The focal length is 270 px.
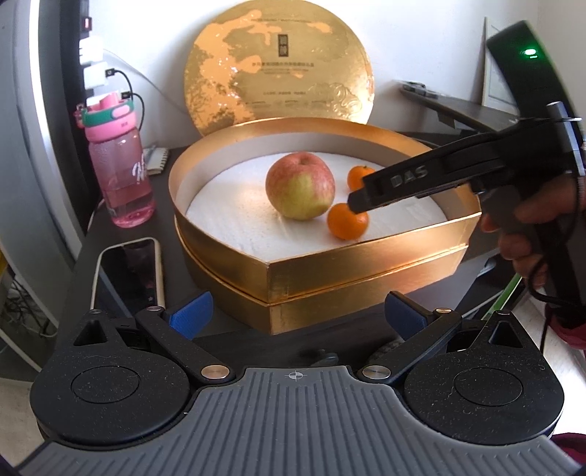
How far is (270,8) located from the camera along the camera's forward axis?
38.3 cm

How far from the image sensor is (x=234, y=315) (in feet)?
0.733

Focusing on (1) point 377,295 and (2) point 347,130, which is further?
(2) point 347,130

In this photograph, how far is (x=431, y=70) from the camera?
0.611m

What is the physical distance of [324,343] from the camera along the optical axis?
11.54 inches

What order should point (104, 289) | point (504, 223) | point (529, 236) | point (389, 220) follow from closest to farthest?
point (529, 236)
point (504, 223)
point (104, 289)
point (389, 220)

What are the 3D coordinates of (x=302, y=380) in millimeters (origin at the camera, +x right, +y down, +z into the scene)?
(1, 35, 58)

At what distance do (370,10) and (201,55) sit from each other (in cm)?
40.5

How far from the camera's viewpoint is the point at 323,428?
4.3cm

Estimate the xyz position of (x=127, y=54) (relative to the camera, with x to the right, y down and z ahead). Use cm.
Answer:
(-33.8, -34.8, 37.5)

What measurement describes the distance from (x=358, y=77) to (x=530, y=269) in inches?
18.38

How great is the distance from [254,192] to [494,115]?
0.662m

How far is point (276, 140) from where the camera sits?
448 millimetres

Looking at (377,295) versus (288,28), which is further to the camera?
(288,28)

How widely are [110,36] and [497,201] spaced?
64.4 centimetres

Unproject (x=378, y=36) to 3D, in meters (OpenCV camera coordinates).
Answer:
(0.192, -0.467, 0.517)

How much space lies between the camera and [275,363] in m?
0.277

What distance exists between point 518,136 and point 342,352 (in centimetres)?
30.7

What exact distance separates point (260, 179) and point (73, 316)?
30.8 centimetres

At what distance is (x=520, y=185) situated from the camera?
119mm

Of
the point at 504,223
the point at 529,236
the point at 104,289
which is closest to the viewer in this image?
the point at 529,236

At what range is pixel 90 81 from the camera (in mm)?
304

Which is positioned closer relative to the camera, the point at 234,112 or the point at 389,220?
the point at 389,220
